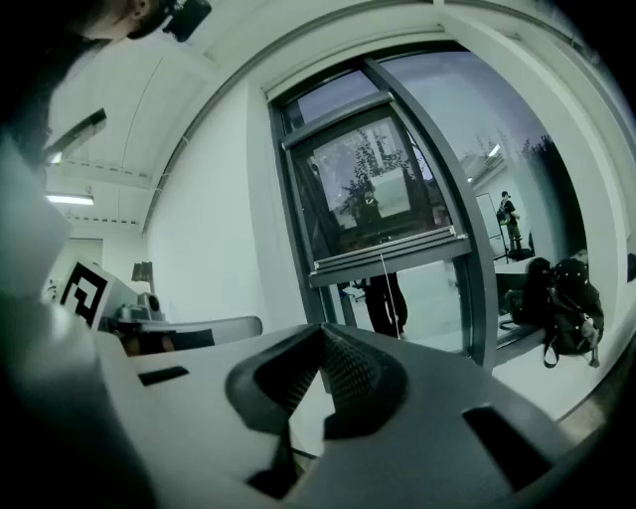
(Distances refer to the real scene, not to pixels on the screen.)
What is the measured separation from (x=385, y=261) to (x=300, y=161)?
0.718 meters

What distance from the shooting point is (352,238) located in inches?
26.90

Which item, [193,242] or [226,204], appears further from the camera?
[193,242]

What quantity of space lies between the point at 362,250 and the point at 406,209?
264mm

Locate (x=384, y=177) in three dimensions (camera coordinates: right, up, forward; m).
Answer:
(0.296, 0.336, 0.618)

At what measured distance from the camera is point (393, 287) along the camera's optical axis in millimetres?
692

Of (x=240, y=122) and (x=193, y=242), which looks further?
(x=193, y=242)

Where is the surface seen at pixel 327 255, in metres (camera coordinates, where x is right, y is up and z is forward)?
(0.039, -0.025, 0.732)

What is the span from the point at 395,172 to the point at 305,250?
0.565 meters

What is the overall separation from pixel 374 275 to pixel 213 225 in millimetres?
811

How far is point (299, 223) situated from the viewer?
0.771 meters

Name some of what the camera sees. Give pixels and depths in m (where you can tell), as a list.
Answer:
- backpack (562, 299)
- bar (382, 249): 0.614 m

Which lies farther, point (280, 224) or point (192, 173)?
point (192, 173)

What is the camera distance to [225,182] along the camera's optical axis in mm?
635

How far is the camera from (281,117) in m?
0.953

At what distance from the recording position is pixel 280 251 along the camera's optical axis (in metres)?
0.664

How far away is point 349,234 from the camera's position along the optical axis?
0.689 meters

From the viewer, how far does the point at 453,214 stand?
47.6 centimetres
